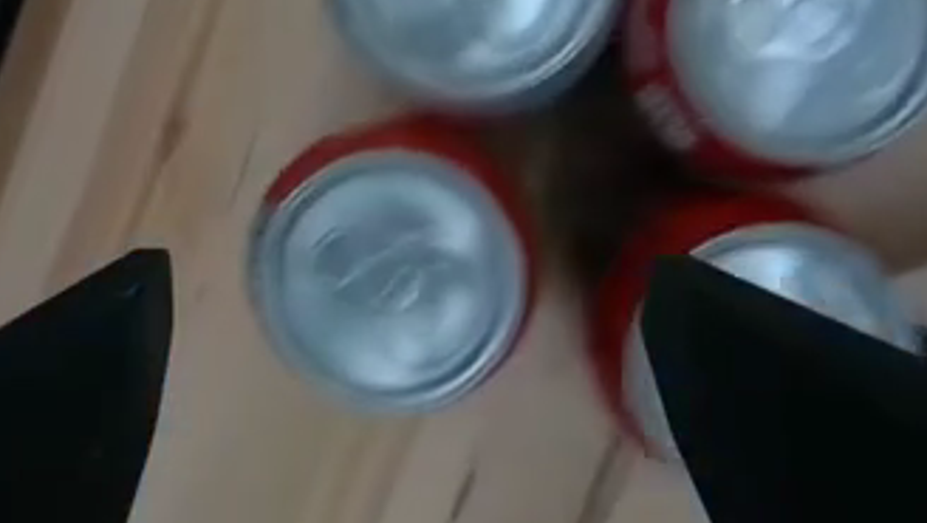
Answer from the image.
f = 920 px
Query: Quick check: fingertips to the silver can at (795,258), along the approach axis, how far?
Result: 60 millimetres
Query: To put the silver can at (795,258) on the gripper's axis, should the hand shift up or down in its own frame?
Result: Down
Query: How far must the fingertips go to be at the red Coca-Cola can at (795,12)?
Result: 108 millimetres
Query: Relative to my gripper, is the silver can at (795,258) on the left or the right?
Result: Right
